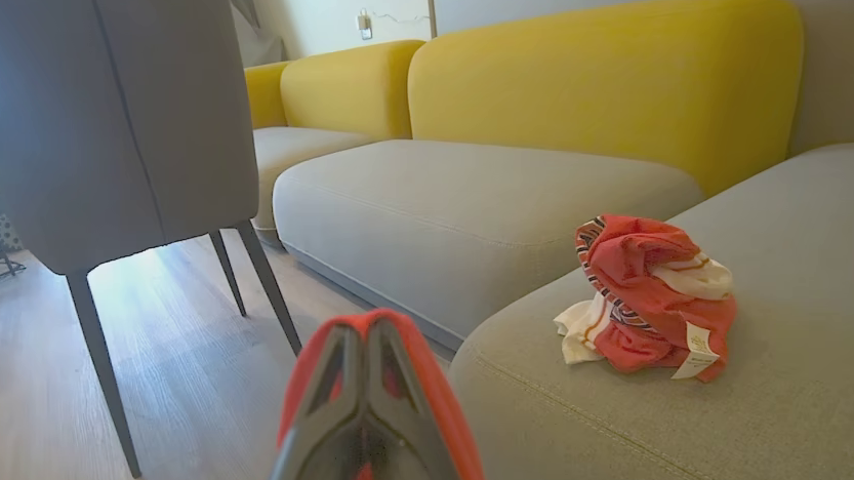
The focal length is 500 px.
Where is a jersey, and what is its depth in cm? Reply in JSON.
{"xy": [649, 295], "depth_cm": 42.5}
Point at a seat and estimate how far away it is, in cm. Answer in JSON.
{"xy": [750, 454], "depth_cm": 36.3}
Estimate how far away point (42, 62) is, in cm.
62.9
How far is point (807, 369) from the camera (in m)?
0.405
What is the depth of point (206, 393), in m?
1.151
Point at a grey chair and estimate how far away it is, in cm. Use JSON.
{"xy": [106, 107], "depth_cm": 69.0}
